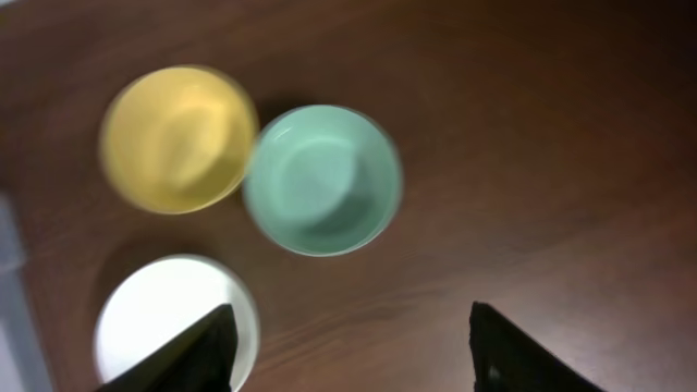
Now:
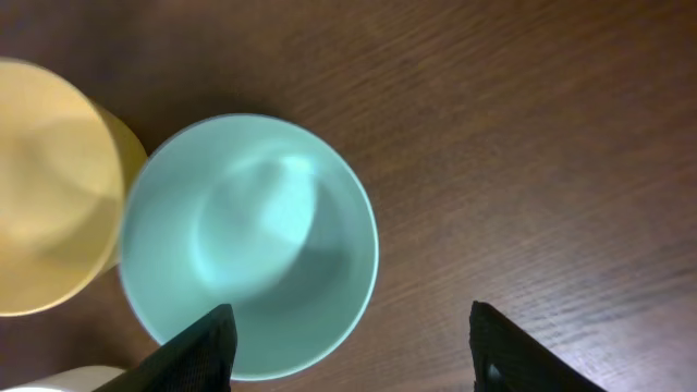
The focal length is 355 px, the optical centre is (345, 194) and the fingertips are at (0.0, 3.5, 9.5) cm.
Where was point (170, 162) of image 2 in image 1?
[281, 129]
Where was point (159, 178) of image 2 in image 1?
[274, 138]
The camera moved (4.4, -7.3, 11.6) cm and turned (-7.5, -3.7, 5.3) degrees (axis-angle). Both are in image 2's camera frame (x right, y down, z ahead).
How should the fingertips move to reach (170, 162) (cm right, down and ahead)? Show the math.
Same point in image 1: (281, 129)
Lens distortion: small
Corrected for the turn = (281, 129) rotated by (7.5, 3.7, -5.3) degrees = (295, 86)
Shift in x = 295 − 170 = 125 px
Pixels from centre = 295 − 345 = -50 px
Depth = (focal length × move right − pixels from centre × move ahead) / shift = (355 × 4.4 − (-50) × 11.6) / 125 = (1562 − (-580)) / 125 = 2142 / 125 = 17.1 cm
Right of the camera = (x − centre x) × depth / focal length = (170 − 345) × 17.1 / 355 = -8.4 cm
Down from the camera = (y − centre y) × depth / focal length = (162 − 194) × 17.1 / 355 = -1.5 cm
Offset = (right, down, depth) − fingertips = (-8.4, -1.5, 17.1) − (0.0, 3.5, 9.5) = (-8.4, -5.0, 7.6) cm
If I closed now, would that point be between the fingertips? no
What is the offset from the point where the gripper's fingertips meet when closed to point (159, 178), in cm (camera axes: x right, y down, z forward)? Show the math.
Same point in image 1: (274, 138)
Lens distortion: small
Corrected for the turn = (274, 138) rotated by (7.5, 3.7, -5.3) degrees = (289, 96)
Shift in x = 289 − 159 = 130 px
Pixels from centre = 289 − 345 = -56 px
Depth = (focal length × move right − pixels from centre × move ahead) / shift = (355 × 4.4 − (-56) × 11.6) / 130 = (1562 − (-649.6)) / 130 = 2211.6 / 130 = 17.0 cm
Right of the camera = (x − centre x) × depth / focal length = (159 − 345) × 17.0 / 355 = -8.9 cm
Down from the camera = (y − centre y) × depth / focal length = (178 − 194) × 17.0 / 355 = -0.8 cm
Offset = (right, down, depth) − fingertips = (-8.9, -0.8, 17.0) − (0.0, 3.5, 9.5) = (-8.9, -4.3, 7.5) cm
If I closed now, would that point be between the fingertips? no
